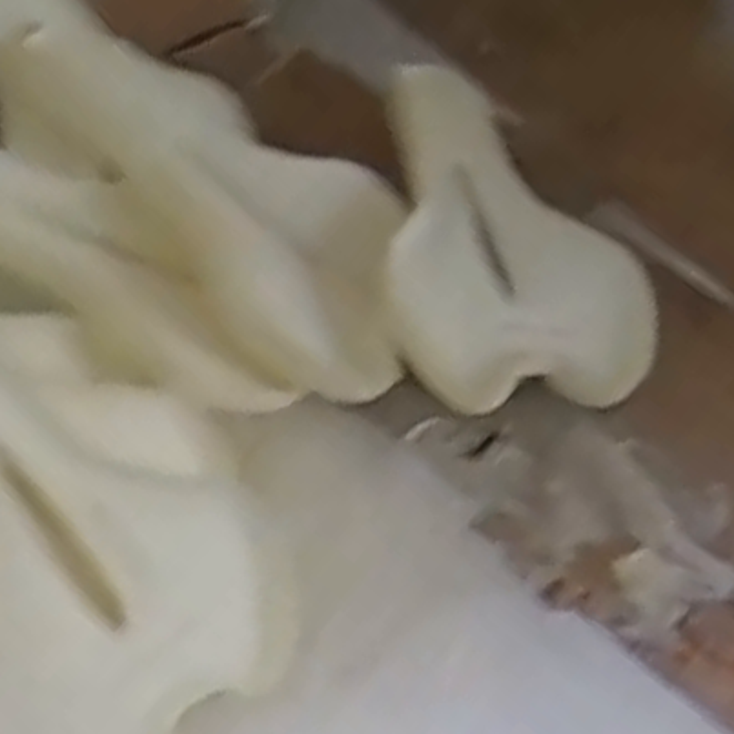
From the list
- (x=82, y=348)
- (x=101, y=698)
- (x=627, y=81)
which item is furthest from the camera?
(x=627, y=81)

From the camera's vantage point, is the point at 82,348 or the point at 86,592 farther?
the point at 82,348

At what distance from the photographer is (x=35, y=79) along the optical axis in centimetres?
69.7

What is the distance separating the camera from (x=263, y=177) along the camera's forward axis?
73.7 centimetres

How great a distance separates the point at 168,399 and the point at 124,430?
0.050 metres

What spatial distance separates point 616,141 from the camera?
83.7 centimetres

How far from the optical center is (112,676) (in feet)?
2.006

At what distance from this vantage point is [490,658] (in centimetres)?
65.5

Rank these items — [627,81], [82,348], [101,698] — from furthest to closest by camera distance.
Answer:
[627,81] > [82,348] > [101,698]

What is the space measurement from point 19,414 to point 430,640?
23.0 cm

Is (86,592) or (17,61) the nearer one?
(86,592)

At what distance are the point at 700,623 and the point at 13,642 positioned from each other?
337mm

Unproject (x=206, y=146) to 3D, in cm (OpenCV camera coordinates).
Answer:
(-8.9, -12.2, 72.6)

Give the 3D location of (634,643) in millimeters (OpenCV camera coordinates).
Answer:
(135, 139, 665)

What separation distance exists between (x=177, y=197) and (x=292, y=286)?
0.079 metres

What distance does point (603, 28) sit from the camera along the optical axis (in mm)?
896

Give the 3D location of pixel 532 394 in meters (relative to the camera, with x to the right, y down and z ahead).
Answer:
(0.092, 0.015, 0.730)

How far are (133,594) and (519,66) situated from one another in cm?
50.0

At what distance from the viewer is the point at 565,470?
2.372 ft

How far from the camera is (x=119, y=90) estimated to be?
708mm

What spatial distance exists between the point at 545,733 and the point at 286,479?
0.178 m

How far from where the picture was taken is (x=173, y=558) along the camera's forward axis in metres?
0.627
